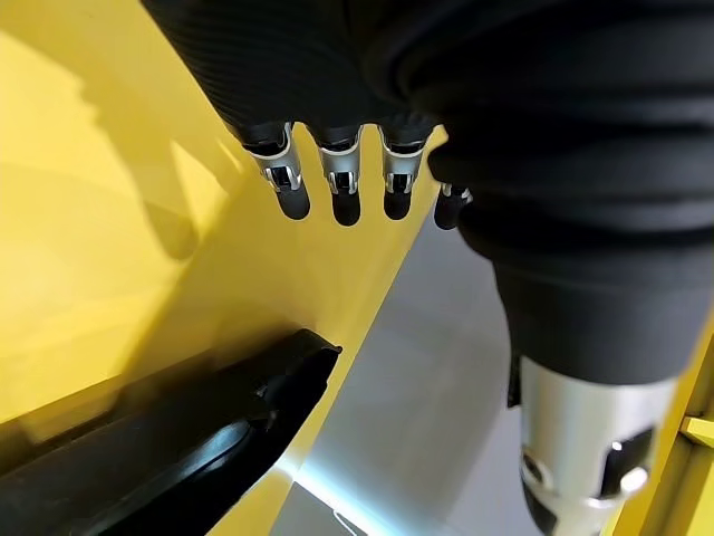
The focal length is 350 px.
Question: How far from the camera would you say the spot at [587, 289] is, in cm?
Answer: about 5.2 cm

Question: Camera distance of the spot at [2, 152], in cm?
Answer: about 11.8 cm

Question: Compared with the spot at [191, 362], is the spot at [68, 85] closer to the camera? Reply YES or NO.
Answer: YES

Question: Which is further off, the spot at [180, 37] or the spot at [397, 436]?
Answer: the spot at [397, 436]

